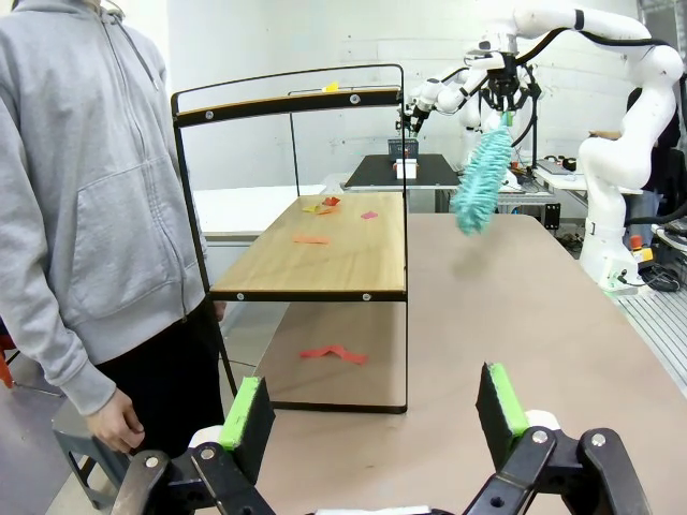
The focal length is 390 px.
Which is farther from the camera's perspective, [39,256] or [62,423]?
[62,423]

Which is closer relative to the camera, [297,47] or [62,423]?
[62,423]

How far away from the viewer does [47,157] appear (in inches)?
14.61

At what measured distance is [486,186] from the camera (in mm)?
680

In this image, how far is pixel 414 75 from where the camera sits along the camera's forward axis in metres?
3.101

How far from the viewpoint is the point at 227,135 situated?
2.352 meters

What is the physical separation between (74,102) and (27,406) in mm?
1911

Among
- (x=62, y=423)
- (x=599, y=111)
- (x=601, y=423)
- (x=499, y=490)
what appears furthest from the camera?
(x=599, y=111)

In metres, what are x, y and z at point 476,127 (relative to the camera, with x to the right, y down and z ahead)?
(0.800, -0.967, 2.280)

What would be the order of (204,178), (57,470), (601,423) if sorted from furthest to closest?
(204,178), (57,470), (601,423)

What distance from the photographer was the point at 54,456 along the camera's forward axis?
1183 millimetres

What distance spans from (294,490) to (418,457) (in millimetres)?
128

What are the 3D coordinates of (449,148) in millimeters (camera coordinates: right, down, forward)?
(859, -1137, 3214)

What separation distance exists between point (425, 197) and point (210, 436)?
2.038m

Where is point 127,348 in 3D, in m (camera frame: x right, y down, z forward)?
(-0.338, 0.106, 0.512)

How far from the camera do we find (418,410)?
16.74 inches

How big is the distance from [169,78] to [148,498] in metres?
2.078

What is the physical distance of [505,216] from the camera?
41.95 inches

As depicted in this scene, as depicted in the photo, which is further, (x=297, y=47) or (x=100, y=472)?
(x=297, y=47)

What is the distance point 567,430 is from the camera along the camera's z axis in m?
0.361

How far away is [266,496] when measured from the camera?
329 mm

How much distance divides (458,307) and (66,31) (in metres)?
0.745

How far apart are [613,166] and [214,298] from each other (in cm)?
91.3
